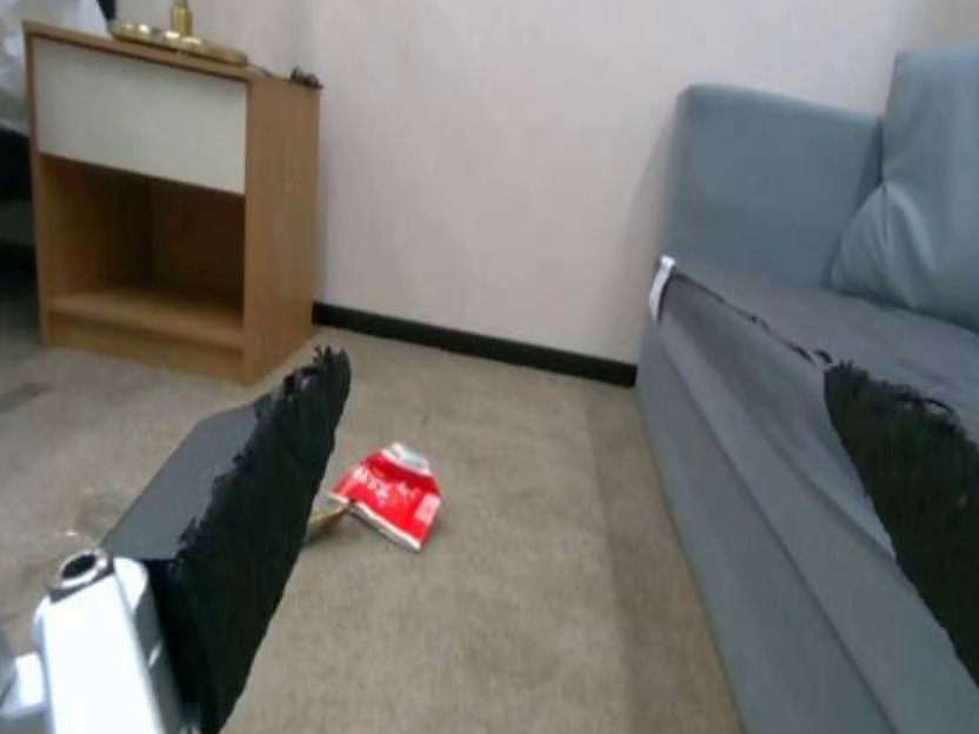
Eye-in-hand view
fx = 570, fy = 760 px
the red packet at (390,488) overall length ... 14 cm.
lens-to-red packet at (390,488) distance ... 82 cm.
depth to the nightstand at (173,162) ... 101 cm.
